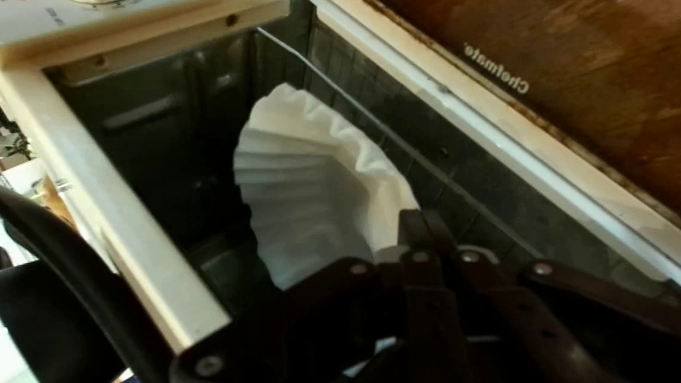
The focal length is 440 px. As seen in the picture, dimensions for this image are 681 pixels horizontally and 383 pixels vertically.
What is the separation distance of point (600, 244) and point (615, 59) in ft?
0.28

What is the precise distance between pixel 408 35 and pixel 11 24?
0.628ft

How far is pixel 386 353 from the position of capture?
92 mm

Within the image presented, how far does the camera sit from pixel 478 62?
24.8 centimetres

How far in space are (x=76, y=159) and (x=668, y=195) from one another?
26.0 centimetres

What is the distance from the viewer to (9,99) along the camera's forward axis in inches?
7.58

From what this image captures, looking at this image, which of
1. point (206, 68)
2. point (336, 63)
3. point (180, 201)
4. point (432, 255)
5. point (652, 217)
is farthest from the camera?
point (180, 201)

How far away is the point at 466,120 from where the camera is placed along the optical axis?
0.733ft

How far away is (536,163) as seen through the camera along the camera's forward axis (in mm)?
205

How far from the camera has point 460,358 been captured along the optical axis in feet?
0.26

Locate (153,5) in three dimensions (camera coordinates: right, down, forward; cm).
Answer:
(-9.5, -9.4, 22.3)

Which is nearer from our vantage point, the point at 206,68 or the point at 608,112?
the point at 608,112

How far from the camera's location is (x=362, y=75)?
285 mm

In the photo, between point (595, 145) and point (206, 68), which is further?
point (206, 68)

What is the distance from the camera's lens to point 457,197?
27.2 cm

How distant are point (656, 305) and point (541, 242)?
136 millimetres

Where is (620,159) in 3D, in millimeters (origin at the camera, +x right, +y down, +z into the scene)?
(136, -15, 215)

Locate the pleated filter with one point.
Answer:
(304, 185)
